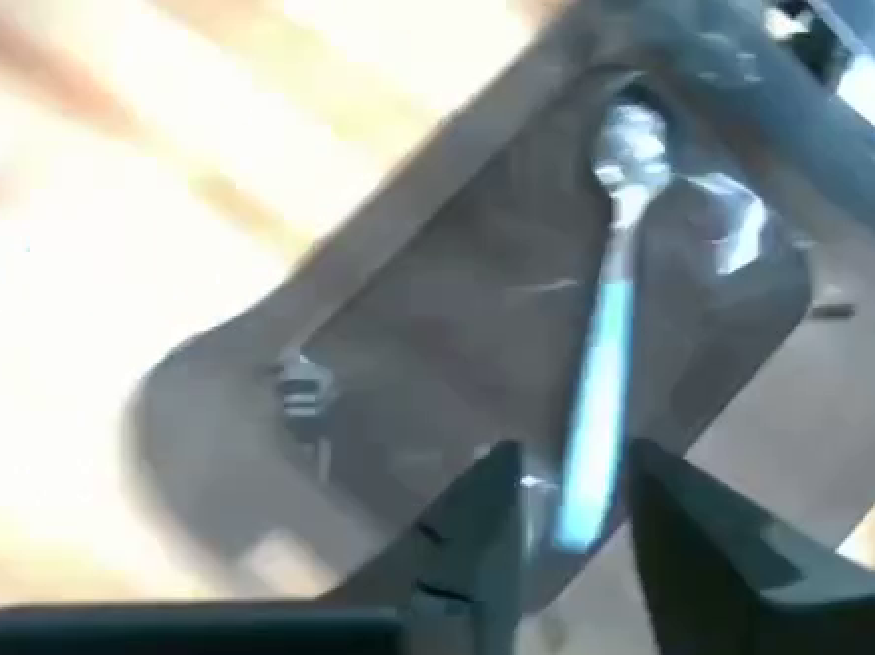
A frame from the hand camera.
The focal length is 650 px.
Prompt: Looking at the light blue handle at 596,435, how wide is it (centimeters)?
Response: 1.7

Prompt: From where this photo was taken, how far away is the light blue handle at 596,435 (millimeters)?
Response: 224

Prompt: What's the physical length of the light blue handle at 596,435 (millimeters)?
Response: 96

